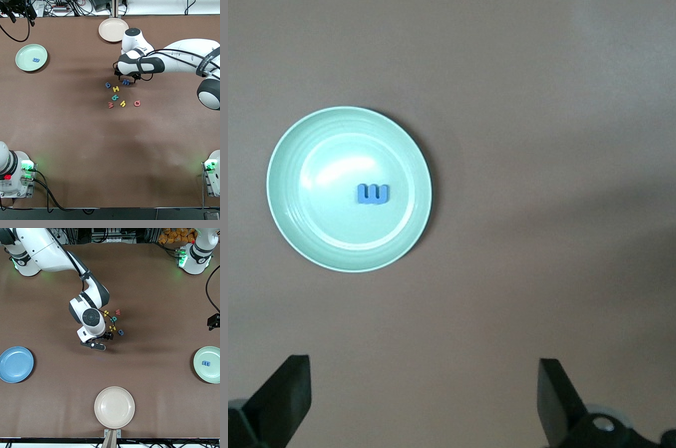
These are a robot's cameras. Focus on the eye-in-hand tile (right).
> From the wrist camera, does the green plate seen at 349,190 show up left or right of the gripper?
left
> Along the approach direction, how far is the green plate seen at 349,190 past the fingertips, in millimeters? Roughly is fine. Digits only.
329
